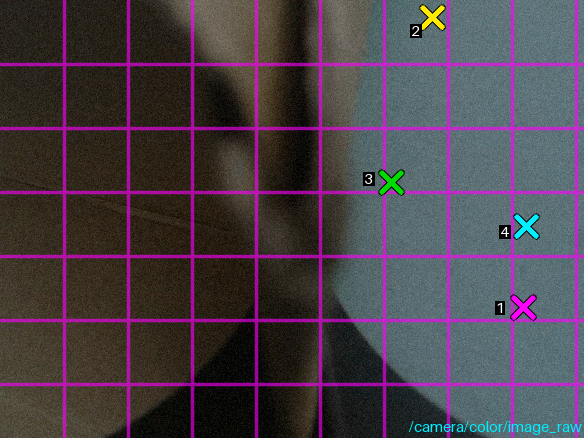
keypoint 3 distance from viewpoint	27.5 cm
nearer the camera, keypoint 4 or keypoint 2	Keypoint 4
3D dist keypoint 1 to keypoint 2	19.6 cm
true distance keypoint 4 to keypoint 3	8.0 cm
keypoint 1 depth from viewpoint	24.7 cm
